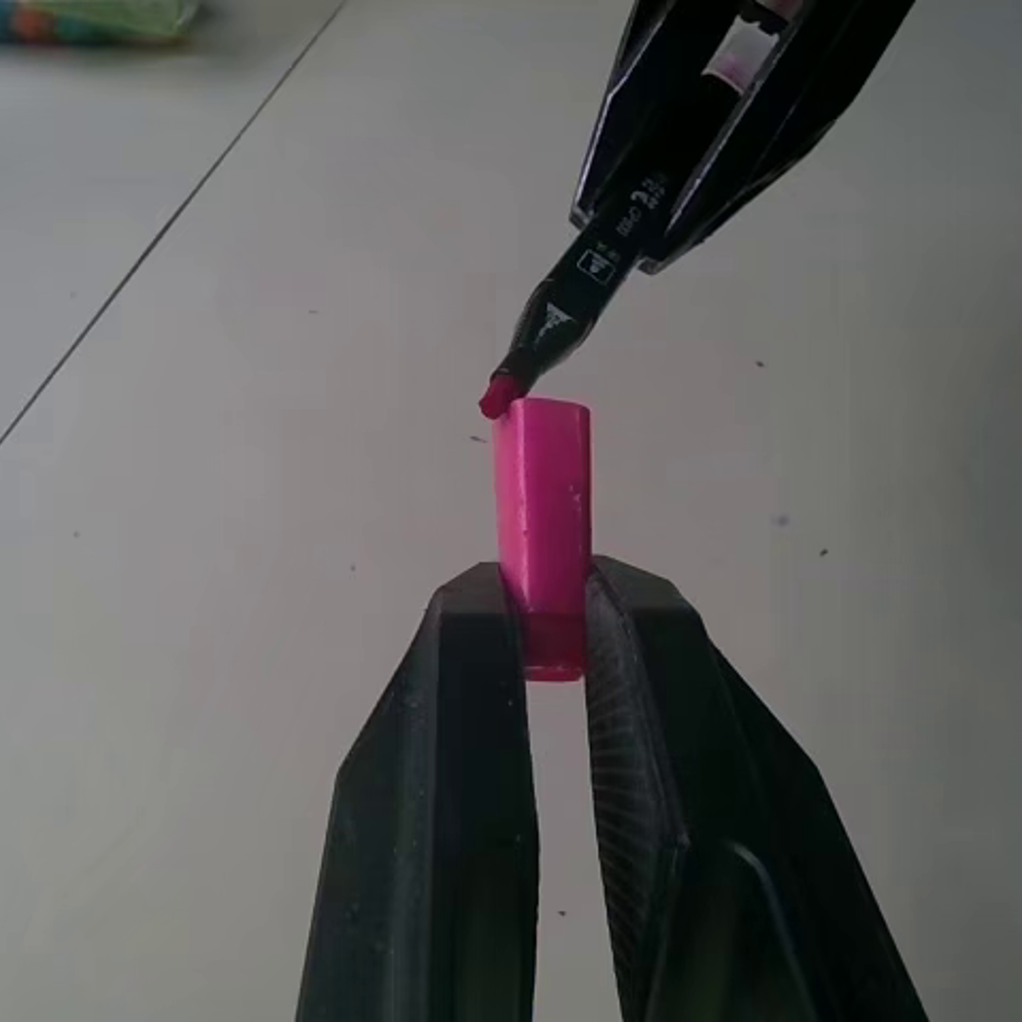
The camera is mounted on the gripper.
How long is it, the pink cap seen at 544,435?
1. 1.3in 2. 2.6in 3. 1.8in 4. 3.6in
1. 1.3in
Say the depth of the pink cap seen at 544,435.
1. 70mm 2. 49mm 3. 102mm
3. 102mm
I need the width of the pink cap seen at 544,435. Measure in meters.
0.011m
